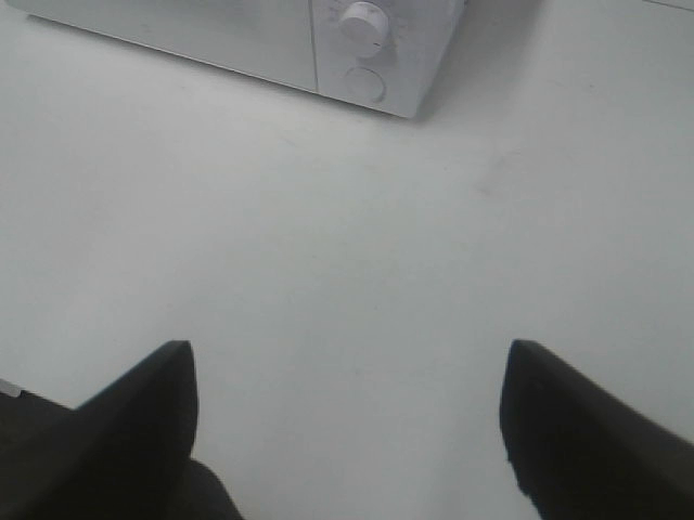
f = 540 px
Input: what sideways move puts the gripper in line with the microwave at (271, 39)? Tell me briefly.
Output: Maybe 0.056 meters to the left.
Input: Looking down the gripper's axis, how far ahead of the tips is the microwave at (271, 39)? Tell me briefly.
Output: Estimated 0.390 meters.
